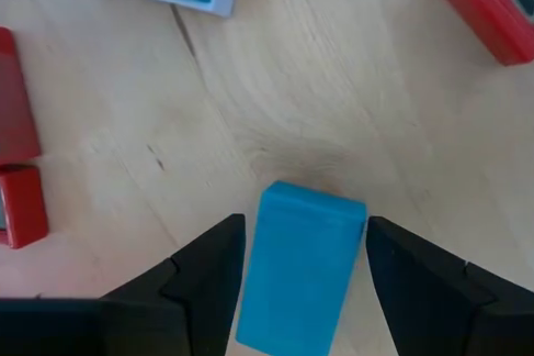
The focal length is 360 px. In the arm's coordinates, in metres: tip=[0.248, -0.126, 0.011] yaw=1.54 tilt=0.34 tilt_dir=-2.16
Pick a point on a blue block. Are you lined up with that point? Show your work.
Blue block: pixel (298, 269)
Going straight down, the gripper lands at: (305, 229)
Gap right in the image ≈ -0.003 m
Gap up in the image ≈ -0.014 m
Image right, in the arm's axes = (cos(yaw), sin(yaw)) = (cos(1.54), sin(1.54)) = (0.031, 1.000)
Image up, in the arm's axes = (-sin(yaw), cos(yaw)) = (-1.000, 0.031)
Move = gap right * image right + gap up * image up = -0.003 * (0.031, 1.000) + (-0.014) * (-1.000, 0.031) = (0.014, -0.003) m
Target = tip + move = (0.248, -0.126) + (0.014, -0.003) = (0.262, -0.129) m
Length of the move = sqrt(0.014^2 + (-0.003)^2) = 0.014 m
Lined up (within 0.02 m)? 0.014 < 0.02, so yes
